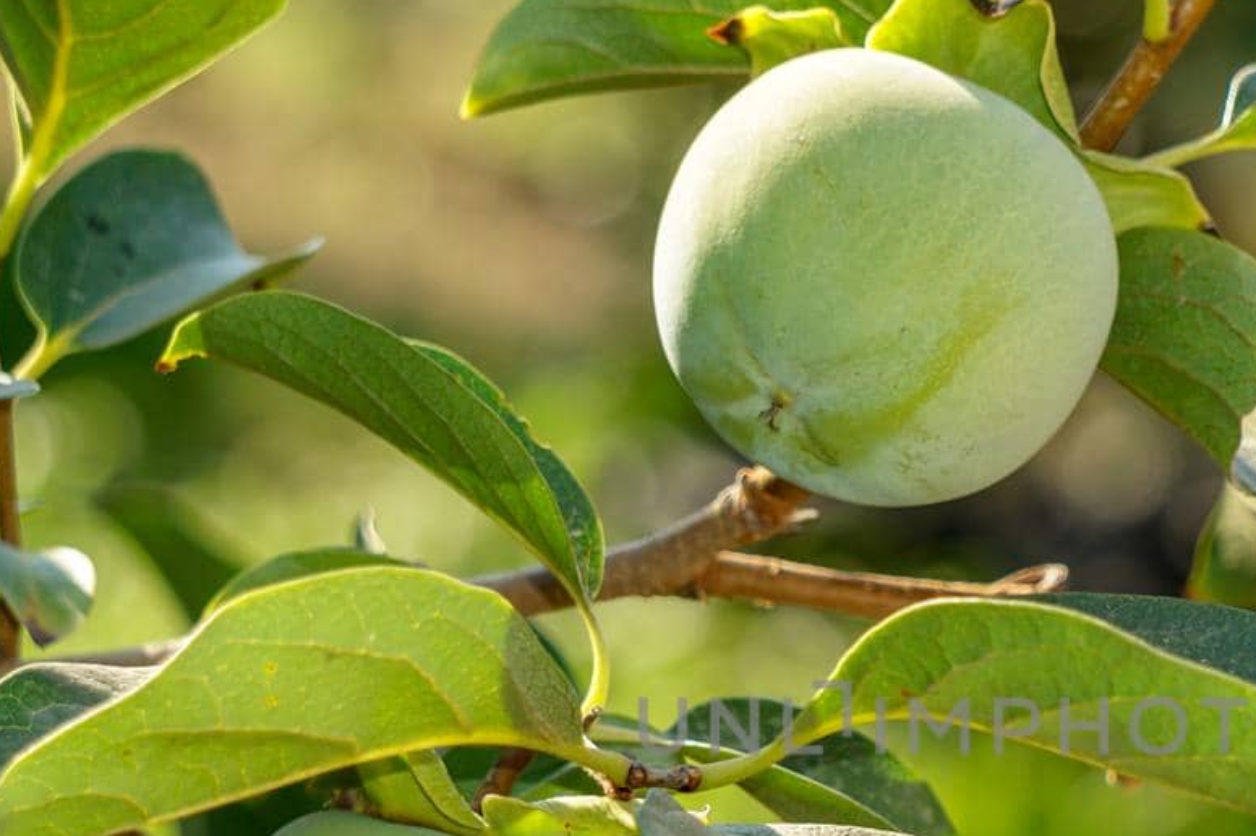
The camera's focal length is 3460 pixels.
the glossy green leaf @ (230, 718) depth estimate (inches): 15.9
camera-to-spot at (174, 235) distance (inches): 24.2
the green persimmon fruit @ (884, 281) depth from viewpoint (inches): 17.8
